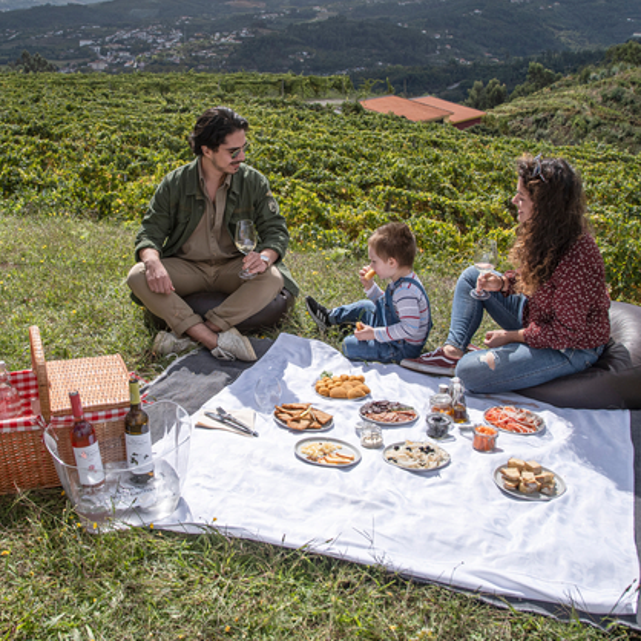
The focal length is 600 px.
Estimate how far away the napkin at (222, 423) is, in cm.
368.9
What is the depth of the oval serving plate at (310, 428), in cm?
364.1
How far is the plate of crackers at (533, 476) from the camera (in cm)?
305.7
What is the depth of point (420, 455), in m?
3.334
